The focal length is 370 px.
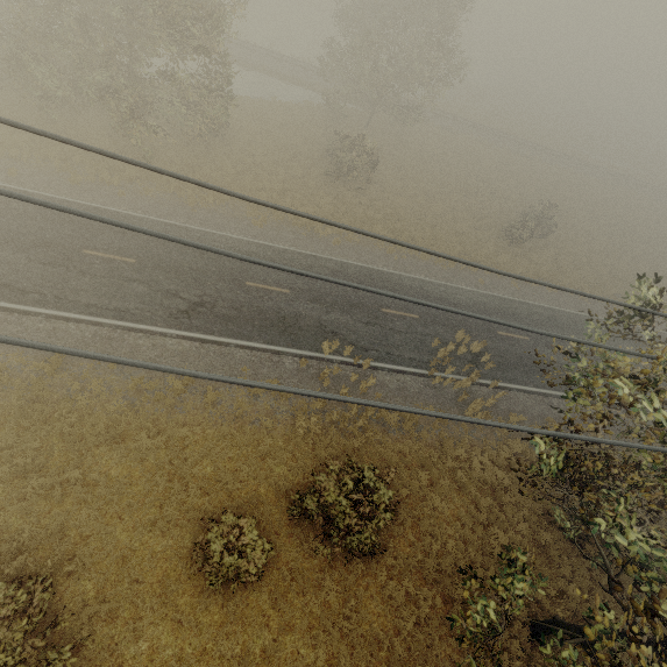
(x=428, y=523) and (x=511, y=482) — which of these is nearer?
(x=428, y=523)

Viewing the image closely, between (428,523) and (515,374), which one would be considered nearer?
(428,523)

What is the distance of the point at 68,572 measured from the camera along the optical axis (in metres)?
10.3

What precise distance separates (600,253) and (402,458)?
3028 cm

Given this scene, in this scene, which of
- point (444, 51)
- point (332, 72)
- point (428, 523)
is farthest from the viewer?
point (332, 72)

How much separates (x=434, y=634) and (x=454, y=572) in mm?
2248

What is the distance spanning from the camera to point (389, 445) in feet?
51.4

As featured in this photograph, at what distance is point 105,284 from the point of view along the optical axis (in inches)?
631

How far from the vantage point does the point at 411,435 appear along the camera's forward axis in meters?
16.4

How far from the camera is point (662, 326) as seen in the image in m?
29.7

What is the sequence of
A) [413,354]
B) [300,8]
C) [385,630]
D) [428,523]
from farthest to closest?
[300,8]
[413,354]
[428,523]
[385,630]

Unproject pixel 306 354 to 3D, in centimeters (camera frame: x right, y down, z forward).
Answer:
(-127, 97, 1722)

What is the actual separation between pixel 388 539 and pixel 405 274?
15176 millimetres

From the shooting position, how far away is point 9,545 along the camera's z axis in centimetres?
1004

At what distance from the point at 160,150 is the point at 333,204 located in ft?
38.6

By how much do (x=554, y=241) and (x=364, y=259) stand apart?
20340 mm

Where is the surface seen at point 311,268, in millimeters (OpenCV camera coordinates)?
(-1271, -3655, 20917)

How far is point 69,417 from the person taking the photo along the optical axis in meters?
12.7

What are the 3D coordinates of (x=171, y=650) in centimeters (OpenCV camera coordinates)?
(-445, 869, 998)

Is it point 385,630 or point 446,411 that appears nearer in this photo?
point 385,630
